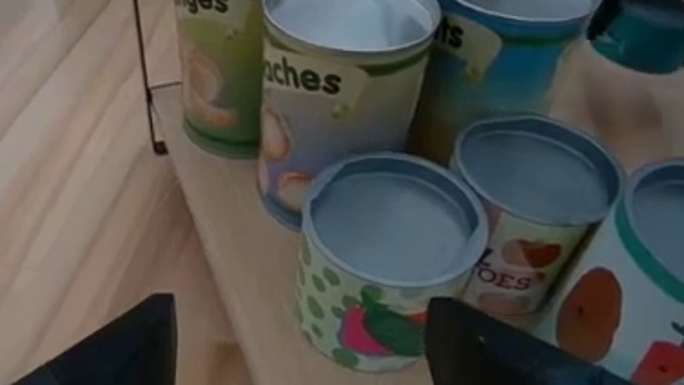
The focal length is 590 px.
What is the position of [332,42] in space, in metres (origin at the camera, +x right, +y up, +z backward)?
(-0.004, 0.055, -0.220)

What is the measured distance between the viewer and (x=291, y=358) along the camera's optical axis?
0.760 feet

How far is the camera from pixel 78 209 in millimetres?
326

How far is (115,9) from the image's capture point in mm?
488

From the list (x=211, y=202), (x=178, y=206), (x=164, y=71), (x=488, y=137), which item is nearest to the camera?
(x=488, y=137)

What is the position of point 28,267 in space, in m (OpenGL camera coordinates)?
(-0.167, -0.040, -0.292)

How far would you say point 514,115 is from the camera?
25.8cm

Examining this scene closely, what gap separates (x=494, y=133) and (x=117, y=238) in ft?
0.67

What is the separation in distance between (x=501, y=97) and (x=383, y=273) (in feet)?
0.32

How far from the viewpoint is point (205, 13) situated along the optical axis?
0.25m

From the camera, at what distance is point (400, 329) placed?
0.683 ft

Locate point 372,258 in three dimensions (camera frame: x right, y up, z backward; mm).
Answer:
(10, -23, -207)

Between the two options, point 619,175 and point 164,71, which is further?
point 164,71

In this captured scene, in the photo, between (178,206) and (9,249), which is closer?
(9,249)

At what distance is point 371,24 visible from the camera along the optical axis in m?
0.23

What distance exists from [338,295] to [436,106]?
0.10 m

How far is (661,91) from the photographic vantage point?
0.48 m

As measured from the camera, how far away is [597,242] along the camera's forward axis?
7.99 inches

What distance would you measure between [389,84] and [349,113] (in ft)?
0.06

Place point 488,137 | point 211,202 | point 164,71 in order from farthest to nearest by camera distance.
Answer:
1. point 164,71
2. point 211,202
3. point 488,137

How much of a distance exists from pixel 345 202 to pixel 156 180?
0.17m

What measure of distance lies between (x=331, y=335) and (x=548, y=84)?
0.14m

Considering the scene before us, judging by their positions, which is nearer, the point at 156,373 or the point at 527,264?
the point at 156,373
